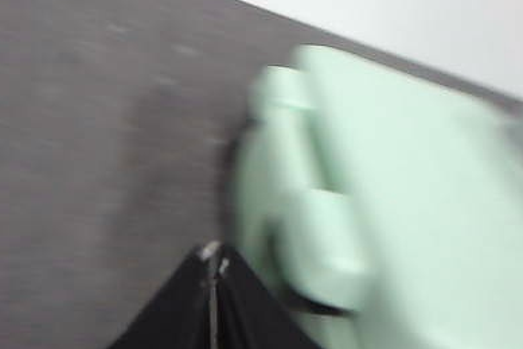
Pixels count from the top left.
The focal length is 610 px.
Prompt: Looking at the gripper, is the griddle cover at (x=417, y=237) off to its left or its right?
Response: right

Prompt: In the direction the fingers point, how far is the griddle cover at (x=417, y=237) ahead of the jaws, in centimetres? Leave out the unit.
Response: 11.5

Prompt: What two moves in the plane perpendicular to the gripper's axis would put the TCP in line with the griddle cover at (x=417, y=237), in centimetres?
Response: right 8.4, then down 6.4

